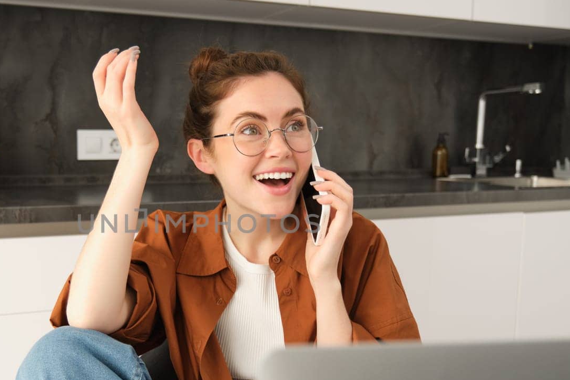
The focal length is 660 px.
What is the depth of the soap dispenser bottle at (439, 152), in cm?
268.9
